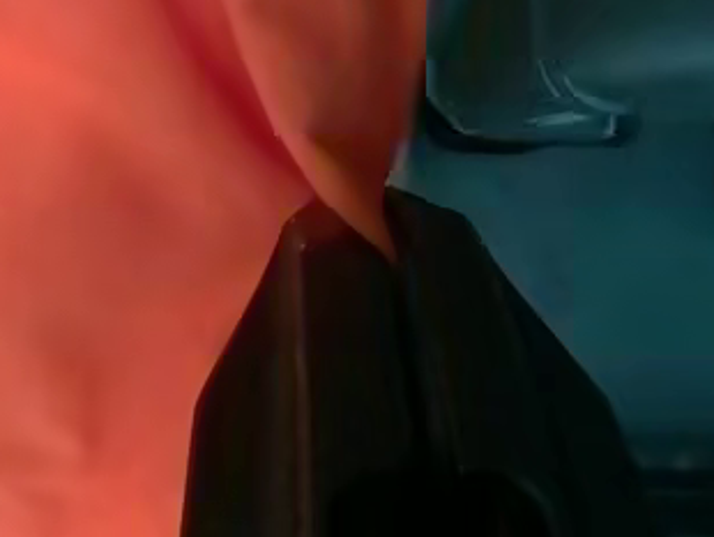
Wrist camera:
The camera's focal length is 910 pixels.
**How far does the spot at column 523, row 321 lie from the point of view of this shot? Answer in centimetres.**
About 7.7 centimetres

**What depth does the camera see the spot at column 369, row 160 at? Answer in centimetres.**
About 8.2 centimetres

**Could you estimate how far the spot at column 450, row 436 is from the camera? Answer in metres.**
About 0.072 metres

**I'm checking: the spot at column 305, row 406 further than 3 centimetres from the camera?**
Yes

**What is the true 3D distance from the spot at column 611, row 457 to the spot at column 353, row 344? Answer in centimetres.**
About 2.3 centimetres

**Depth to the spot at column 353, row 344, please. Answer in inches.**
About 2.6 inches

